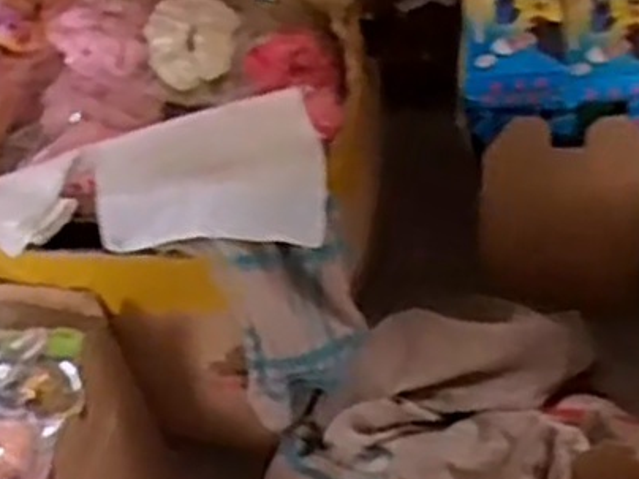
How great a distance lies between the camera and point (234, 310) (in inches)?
28.49

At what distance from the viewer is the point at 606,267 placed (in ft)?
3.008

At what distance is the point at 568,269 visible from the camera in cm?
92.2

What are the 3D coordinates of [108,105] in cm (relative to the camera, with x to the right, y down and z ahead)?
(-16.1, -10.2, 84.9)

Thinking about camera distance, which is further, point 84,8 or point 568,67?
point 84,8

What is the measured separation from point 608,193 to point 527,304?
0.422ft

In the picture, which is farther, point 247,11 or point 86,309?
point 247,11

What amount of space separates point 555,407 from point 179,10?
1.378 ft

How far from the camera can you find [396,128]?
1.083 metres

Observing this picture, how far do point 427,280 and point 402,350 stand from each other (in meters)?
0.262

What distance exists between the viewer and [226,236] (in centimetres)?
68.5

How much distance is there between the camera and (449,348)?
86.1 cm

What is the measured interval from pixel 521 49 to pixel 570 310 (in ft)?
0.803

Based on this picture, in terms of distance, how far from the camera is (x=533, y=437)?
2.618 ft

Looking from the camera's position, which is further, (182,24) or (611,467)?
(182,24)

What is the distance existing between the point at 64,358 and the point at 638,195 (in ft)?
1.467

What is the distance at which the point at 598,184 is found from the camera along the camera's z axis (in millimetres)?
856

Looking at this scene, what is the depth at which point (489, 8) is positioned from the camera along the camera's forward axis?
0.846m

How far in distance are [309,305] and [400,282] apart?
35.8 cm

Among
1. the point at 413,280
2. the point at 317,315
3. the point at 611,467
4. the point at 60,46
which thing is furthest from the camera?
the point at 413,280

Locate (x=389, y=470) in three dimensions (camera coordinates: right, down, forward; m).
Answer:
(0.051, 0.168, 0.823)

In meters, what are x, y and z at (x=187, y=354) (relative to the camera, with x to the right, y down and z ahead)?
(-0.093, 0.081, 0.787)

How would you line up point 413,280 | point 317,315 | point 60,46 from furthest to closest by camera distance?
point 413,280, point 60,46, point 317,315
